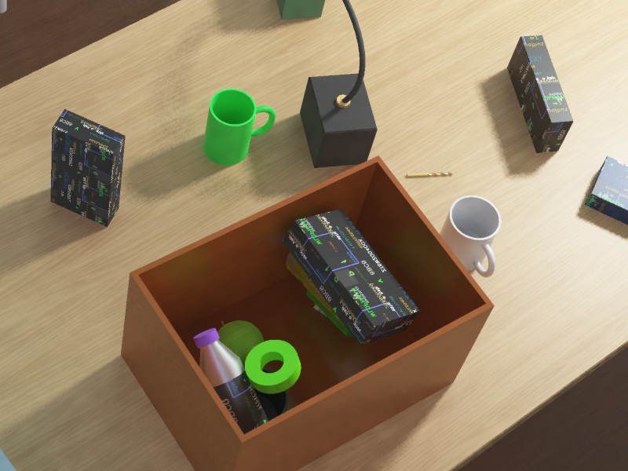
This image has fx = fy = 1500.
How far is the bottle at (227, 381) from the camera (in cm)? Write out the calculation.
Physical size ≈ 4.5 cm
Edge pixels: (214, 390), (244, 370)
Size in pixels = sqrt((244 - 214)^2 + (390 - 370)^2) = 36 px
Depth = focal length * physical size / size in pixels = 1500 * 4.5 / 36 = 187.5 cm
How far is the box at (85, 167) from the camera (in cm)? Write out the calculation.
Physical size ≈ 10.0 cm
Edge pixels: (51, 164), (122, 171)
Size in pixels = sqrt((122 - 51)^2 + (171 - 164)^2) = 71 px
Depth = focal length * physical size / size in pixels = 1500 * 10.0 / 71 = 211.3 cm
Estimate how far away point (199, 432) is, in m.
1.865
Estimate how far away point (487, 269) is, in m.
2.127
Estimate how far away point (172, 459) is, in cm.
195.3
